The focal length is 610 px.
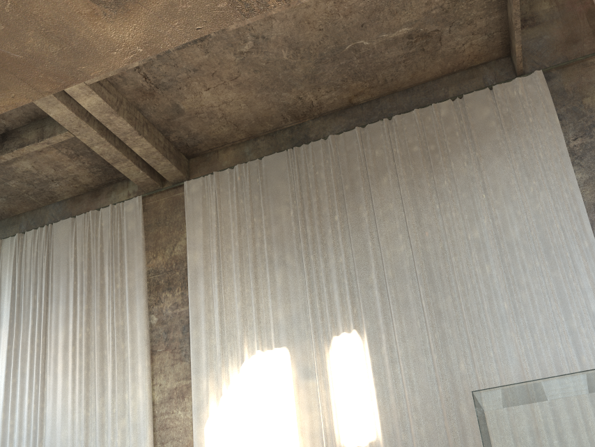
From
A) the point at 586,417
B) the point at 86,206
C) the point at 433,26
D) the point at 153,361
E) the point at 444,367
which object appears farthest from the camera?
the point at 586,417

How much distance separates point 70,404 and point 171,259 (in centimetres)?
366

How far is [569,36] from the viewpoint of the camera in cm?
1209

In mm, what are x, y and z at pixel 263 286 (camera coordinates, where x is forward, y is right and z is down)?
(12066, -667, 1239)

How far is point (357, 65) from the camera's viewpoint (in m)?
12.2

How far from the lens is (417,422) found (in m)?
9.85

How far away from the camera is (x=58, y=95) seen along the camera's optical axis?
11.5 meters

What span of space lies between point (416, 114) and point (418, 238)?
2.61 metres

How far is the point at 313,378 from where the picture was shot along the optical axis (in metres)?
10.9

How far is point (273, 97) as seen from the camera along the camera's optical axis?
12795 millimetres

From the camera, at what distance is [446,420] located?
967 centimetres

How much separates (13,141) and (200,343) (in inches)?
215

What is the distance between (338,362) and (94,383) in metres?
5.35

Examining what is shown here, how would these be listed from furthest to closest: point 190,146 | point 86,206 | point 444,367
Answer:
1. point 86,206
2. point 190,146
3. point 444,367

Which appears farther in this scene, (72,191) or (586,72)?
(72,191)

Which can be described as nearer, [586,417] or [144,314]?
[144,314]

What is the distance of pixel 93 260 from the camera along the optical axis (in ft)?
45.8

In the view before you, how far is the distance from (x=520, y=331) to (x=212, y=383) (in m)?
5.75

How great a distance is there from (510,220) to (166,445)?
25.3 feet

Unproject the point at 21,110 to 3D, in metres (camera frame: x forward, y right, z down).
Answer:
(12.42, -5.32, -2.14)

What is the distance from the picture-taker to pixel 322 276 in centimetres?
1169

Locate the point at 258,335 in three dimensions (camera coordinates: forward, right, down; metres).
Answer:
(11.60, -0.74, 2.14)

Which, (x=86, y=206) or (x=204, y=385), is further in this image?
(x=86, y=206)
